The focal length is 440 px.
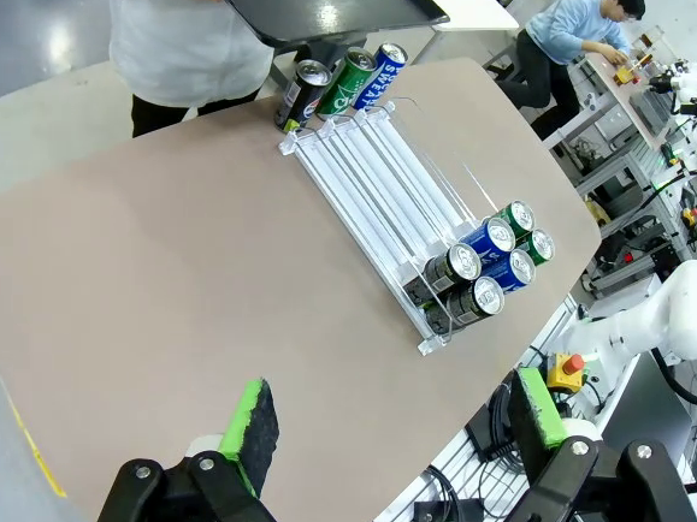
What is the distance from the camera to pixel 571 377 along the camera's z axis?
84.2cm

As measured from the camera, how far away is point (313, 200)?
63.3cm

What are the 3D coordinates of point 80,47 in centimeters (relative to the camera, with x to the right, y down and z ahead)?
(-121.3, -95.8, 153.1)

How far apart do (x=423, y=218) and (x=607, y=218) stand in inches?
84.43

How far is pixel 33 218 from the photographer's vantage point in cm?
43.9

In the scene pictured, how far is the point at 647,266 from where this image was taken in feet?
6.900

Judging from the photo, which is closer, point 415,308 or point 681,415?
point 415,308

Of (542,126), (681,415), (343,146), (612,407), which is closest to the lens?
(343,146)

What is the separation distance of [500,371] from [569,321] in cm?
48.0

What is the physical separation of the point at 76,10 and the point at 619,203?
3.195 metres

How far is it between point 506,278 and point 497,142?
0.477 metres

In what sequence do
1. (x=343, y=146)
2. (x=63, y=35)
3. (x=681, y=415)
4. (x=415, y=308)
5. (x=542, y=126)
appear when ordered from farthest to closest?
(x=542, y=126), (x=63, y=35), (x=681, y=415), (x=343, y=146), (x=415, y=308)

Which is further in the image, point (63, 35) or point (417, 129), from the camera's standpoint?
point (63, 35)

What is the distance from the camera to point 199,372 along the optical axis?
0.471 meters

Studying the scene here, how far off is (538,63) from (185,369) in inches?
95.85

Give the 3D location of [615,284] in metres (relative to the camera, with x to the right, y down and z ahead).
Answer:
(1.662, 0.146, 2.362)

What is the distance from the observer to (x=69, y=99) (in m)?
1.429

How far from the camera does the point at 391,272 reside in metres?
0.638

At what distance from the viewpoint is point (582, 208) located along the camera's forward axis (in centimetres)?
100.2

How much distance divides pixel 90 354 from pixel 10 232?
18.6 cm

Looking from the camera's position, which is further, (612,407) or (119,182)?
(612,407)

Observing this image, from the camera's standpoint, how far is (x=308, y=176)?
2.116ft

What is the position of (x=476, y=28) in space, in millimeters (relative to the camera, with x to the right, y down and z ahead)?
(397, -733, 1195)
